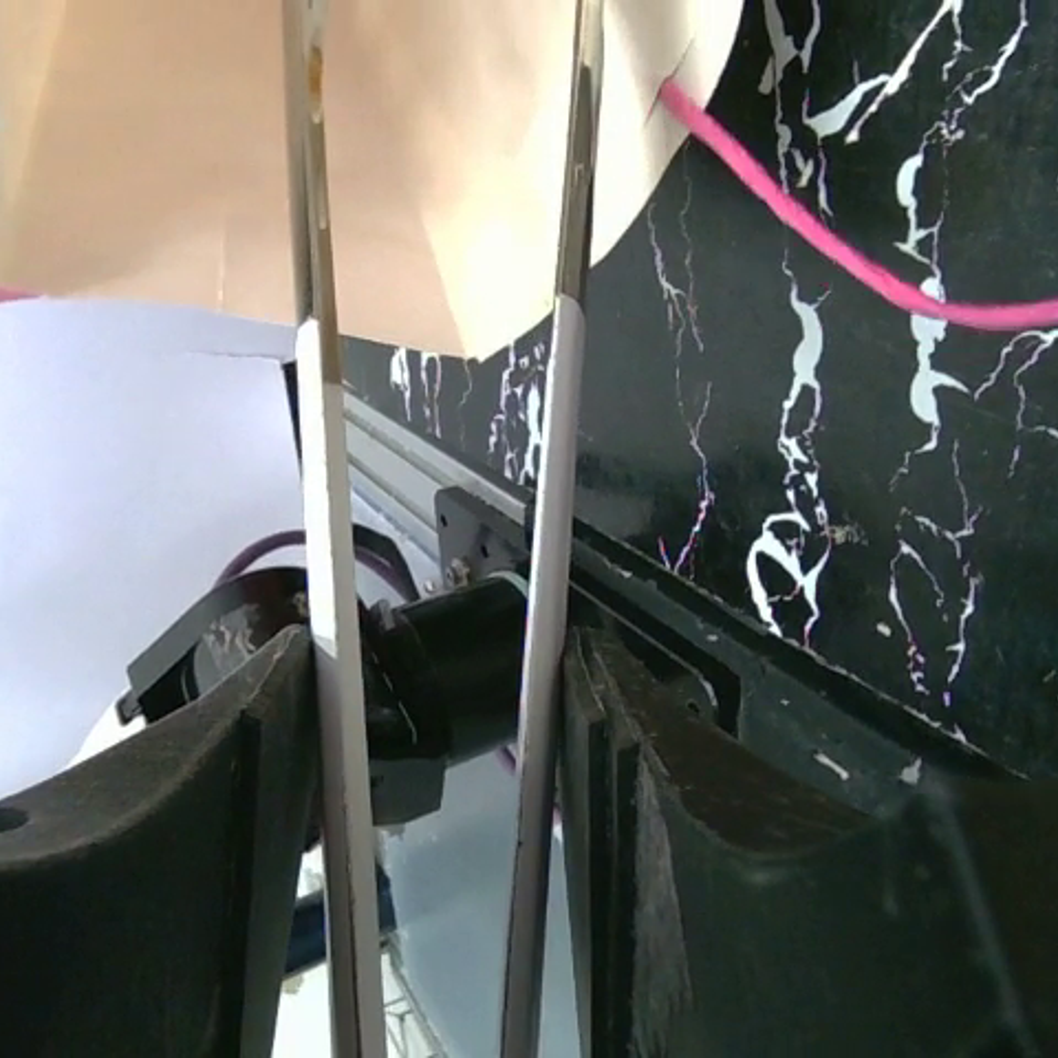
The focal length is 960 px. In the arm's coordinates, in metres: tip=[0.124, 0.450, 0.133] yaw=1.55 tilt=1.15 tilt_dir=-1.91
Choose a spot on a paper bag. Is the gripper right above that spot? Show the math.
Paper bag: pixel (36, 142)
Going straight down, the gripper lands at: (962, 488)
Gap right in the picture ≈ -0.123 m
Gap up in the picture ≈ 0.055 m
Picture right, in the arm's axes = (cos(yaw), sin(yaw)) = (cos(1.55), sin(1.55)) = (0.021, 1.000)
Picture up, in the arm's axes = (-sin(yaw), cos(yaw)) = (-1.000, 0.021)
Move = gap right * picture right + gap up * picture up = -0.123 * (0.021, 1.000) + 0.055 * (-1.000, 0.021) = (-0.058, -0.122) m
Goal = tip + move = (0.124, 0.450) + (-0.058, -0.122) = (0.066, 0.328) m
Distance to move = sqrt((-0.058)^2 + (-0.122)^2) = 0.135 m
Lined up (within 0.02 m)? 0.135 >= 0.02, so no
